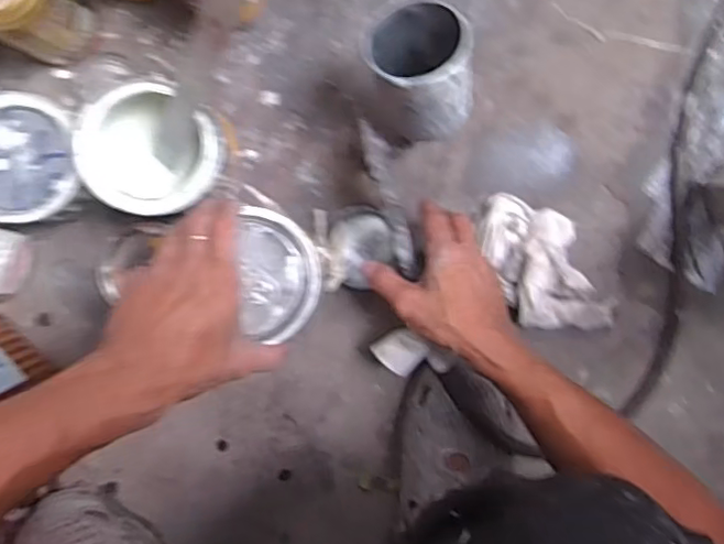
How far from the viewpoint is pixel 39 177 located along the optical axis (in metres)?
0.535

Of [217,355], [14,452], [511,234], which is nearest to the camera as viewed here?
[14,452]

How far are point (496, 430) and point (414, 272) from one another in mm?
189

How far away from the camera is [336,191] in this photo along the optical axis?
0.649 m

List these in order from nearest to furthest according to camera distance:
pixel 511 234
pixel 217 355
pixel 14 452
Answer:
pixel 14 452 → pixel 217 355 → pixel 511 234

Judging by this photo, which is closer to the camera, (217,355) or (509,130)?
(217,355)

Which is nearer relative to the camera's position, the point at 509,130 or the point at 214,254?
the point at 214,254

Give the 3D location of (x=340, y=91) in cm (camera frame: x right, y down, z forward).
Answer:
(-2.1, -18.0, 64.4)

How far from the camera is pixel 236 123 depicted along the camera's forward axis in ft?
2.121

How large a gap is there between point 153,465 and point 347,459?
189 mm

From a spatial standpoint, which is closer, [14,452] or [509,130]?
[14,452]

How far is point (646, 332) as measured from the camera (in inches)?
26.77

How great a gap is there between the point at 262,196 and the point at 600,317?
0.362 metres

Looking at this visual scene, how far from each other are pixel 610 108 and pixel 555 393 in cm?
34.1

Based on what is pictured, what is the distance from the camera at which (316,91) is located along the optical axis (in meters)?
0.646

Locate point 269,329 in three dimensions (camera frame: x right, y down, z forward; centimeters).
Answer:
(-6.9, 4.2, 50.5)

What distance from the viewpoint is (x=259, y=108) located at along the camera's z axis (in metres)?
0.646

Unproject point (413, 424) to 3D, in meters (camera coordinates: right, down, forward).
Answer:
(0.051, 0.146, 0.647)

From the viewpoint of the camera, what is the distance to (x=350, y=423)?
683 millimetres

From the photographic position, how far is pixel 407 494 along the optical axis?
0.639 metres

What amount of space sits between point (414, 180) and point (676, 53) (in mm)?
314

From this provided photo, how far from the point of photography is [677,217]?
0.667 metres

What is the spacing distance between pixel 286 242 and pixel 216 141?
101 millimetres
